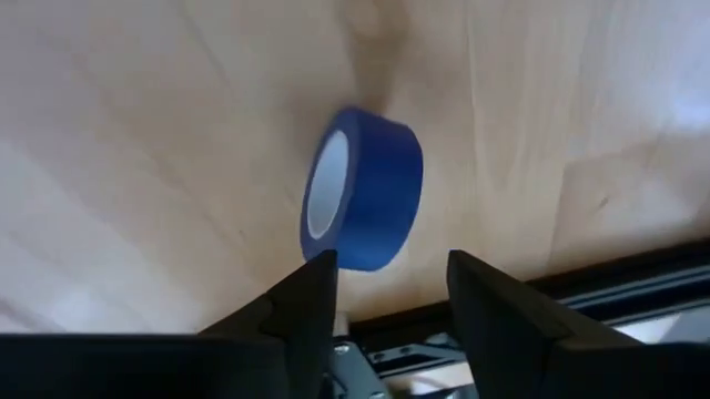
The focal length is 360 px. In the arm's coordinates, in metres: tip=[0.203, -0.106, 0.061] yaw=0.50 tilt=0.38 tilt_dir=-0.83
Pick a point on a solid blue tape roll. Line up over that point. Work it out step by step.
Solid blue tape roll: at (363, 188)
Where the gripper would land: (385, 237)
Gap right in the picture ~ -0.007 m
Gap up in the picture ~ 0.015 m
Picture right, in the arm's axes = (cos(yaw), sin(yaw)) = (cos(0.50), sin(0.50)) = (0.878, 0.479)
Picture up, in the arm's axes = (-sin(yaw), cos(yaw)) = (-0.479, 0.878)
Move = gap right * picture right + gap up * picture up = -0.007 * (0.878, 0.479) + 0.015 * (-0.479, 0.878) = (-0.013, 0.010) m
New position = tip + move = (0.203, -0.106) + (-0.013, 0.010) = (0.190, -0.096) m
Distance to move = sqrt((-0.013)**2 + 0.010**2) = 0.016 m
Lined up before moving (within 0.02 m)? 0.016 < 0.02, so yes
